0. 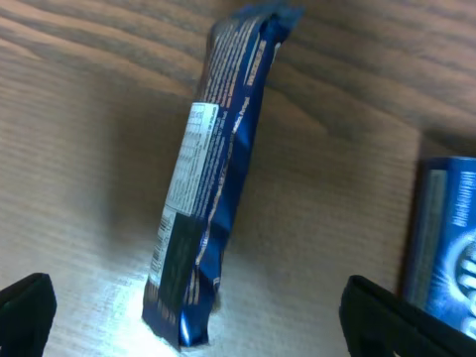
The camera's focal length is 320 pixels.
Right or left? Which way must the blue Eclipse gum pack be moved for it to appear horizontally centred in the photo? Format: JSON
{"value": "left"}
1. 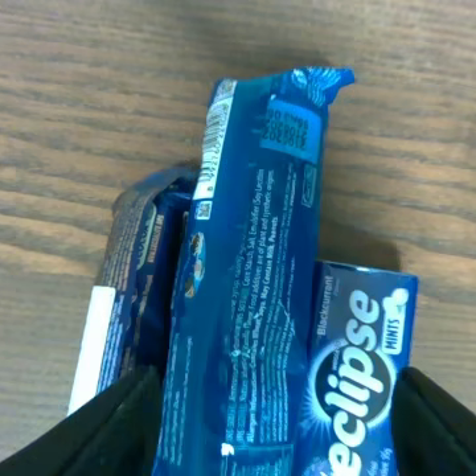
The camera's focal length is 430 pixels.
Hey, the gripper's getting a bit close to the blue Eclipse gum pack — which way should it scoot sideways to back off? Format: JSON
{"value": "left"}
